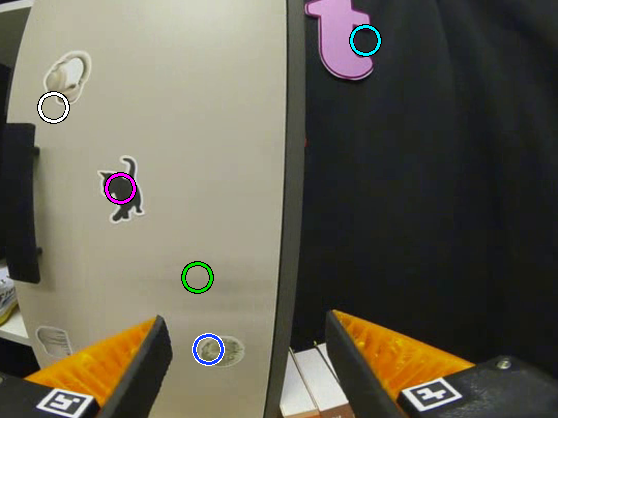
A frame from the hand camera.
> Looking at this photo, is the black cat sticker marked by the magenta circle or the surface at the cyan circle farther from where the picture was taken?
surface at the cyan circle
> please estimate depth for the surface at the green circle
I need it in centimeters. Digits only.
38.9
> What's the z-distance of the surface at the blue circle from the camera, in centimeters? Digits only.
40.9
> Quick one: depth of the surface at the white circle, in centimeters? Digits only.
30.7
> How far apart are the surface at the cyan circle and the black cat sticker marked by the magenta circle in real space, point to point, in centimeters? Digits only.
118.2
